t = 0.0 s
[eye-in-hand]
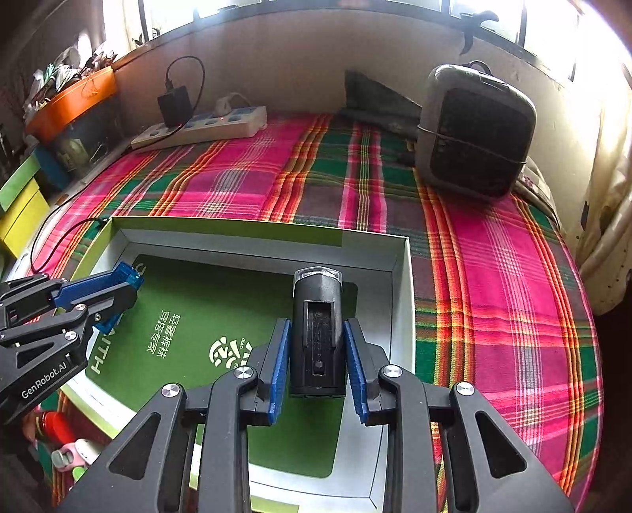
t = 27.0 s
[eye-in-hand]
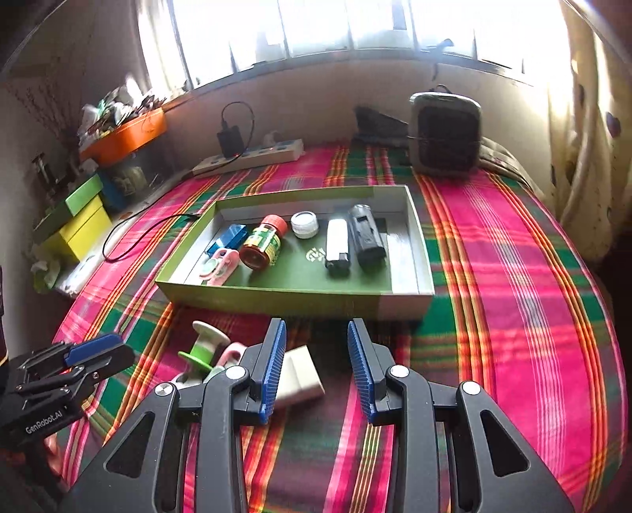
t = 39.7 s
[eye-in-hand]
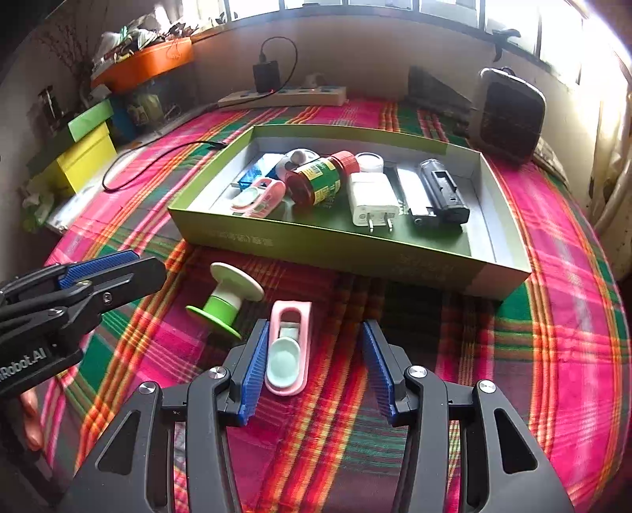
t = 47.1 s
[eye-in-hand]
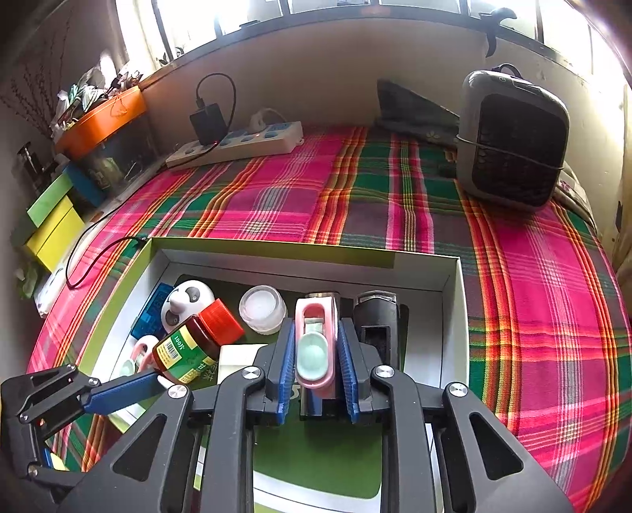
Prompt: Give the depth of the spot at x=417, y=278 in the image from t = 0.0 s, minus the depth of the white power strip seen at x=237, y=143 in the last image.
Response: -16.5 cm.

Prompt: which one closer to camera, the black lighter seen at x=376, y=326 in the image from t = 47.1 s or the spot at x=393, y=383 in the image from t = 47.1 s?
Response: The spot at x=393, y=383 in the image from t = 47.1 s.

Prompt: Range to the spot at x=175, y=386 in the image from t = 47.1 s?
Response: 6.6 cm.

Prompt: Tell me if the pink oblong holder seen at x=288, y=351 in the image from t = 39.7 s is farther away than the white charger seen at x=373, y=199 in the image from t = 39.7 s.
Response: No.

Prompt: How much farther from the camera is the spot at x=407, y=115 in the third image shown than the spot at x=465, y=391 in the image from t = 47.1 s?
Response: 27.8 cm.

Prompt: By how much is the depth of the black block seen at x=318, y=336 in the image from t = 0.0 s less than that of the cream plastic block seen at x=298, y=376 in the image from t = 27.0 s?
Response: 3.2 cm.

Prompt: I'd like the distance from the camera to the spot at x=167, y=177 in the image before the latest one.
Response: 25.1 cm.

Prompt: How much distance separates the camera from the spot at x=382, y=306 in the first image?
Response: 14.5 cm.

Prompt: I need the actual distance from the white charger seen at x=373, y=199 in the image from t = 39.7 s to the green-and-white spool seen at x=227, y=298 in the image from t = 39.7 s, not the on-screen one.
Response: 11.3 cm.

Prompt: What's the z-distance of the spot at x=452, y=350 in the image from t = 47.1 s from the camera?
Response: 10.6 cm.

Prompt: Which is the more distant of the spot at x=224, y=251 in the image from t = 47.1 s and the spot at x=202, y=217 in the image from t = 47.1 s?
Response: The spot at x=202, y=217 in the image from t = 47.1 s.

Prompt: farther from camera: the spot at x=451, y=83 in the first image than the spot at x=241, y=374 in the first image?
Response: Yes.

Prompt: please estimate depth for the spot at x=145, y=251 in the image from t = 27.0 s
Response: 32.0 cm.

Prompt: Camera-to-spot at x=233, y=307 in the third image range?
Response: 12.0 cm.

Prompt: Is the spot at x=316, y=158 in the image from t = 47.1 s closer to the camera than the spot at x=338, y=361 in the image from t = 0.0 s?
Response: No.

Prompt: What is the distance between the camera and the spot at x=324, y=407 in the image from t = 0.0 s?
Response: 11.3 cm.

